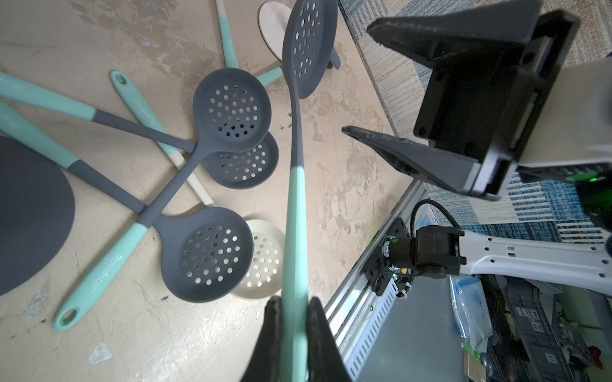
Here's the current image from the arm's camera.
Q: Tell me if the teal handle located at (96, 281) would slide into a 41 millimetres opening without touching the sides. Reply YES or NO.
A: YES
